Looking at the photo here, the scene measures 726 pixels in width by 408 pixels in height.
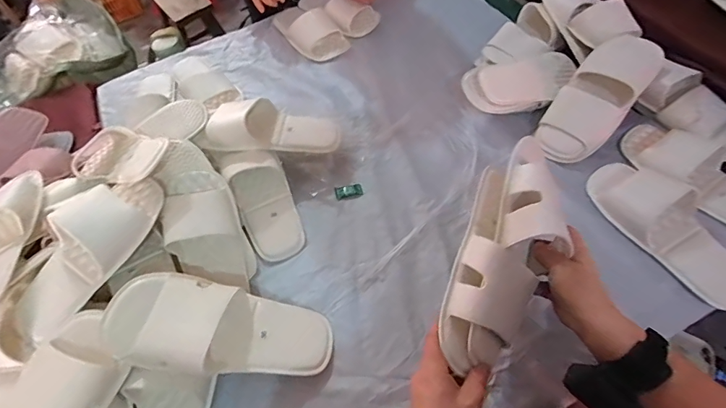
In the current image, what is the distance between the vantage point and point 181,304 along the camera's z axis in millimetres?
490

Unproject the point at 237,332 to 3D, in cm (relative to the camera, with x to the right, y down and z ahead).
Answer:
(-16.1, 16.5, 52.5)

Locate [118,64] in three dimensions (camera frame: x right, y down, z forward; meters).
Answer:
(-0.630, -0.359, 1.032)

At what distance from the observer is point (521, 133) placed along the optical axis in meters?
0.72

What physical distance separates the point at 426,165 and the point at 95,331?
526 mm

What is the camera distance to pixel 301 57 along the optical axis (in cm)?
89.6

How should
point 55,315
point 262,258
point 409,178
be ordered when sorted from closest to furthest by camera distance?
point 55,315 < point 262,258 < point 409,178

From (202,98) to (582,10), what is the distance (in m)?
0.77

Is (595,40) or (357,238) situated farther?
(595,40)

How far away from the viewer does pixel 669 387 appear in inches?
15.95

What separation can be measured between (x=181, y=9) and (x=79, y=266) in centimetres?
124.5

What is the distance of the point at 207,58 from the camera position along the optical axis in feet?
3.00

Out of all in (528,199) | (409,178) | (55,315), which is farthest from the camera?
(409,178)

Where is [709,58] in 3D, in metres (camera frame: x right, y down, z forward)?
(0.563, -0.238, 0.673)

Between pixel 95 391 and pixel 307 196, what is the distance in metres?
0.38

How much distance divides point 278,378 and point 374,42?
0.70 m

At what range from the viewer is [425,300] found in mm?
579

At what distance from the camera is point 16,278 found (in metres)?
0.52

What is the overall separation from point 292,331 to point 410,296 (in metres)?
0.17

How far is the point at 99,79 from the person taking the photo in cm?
96.6

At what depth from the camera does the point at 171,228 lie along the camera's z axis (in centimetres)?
54.5

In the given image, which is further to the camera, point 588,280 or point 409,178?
point 409,178

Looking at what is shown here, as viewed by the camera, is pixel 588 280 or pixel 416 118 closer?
pixel 588 280
